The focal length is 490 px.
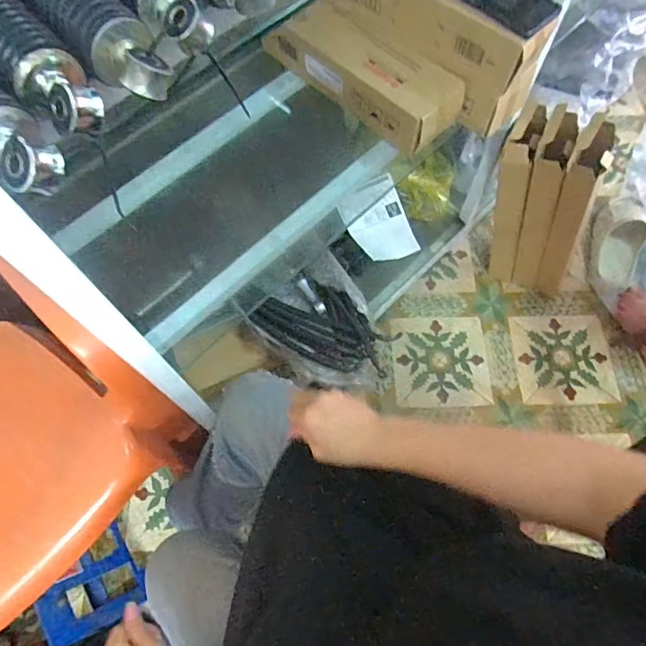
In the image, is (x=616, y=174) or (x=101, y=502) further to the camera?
(x=616, y=174)

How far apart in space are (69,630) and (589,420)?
1068 millimetres

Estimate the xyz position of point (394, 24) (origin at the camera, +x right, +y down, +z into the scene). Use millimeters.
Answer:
(103, -431, 702)

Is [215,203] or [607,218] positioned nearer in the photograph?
[215,203]

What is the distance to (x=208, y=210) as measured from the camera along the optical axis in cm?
101.5

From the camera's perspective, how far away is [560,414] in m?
1.054

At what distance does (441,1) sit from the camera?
0.659 m

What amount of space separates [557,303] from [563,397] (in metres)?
0.232

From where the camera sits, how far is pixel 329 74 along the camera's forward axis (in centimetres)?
75.4

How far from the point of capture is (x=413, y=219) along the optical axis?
114.0 cm

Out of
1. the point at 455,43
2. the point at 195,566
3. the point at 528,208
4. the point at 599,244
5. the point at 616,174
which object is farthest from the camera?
the point at 616,174

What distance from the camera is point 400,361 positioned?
1.133m

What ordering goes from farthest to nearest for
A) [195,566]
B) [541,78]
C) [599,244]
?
[599,244] > [541,78] > [195,566]

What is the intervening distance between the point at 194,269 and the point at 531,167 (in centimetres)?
68.9

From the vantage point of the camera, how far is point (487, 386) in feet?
3.606

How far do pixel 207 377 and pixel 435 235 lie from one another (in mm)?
615

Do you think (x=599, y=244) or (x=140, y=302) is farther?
(x=599, y=244)

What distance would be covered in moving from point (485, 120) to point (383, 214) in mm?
401

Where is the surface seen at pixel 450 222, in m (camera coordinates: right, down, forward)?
(0.297, -0.234, 1.136)

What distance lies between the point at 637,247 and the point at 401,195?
593mm

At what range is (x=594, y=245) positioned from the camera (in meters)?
1.204

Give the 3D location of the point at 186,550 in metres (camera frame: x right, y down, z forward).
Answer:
(-0.181, 0.303, 0.647)

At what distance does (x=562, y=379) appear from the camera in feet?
3.629
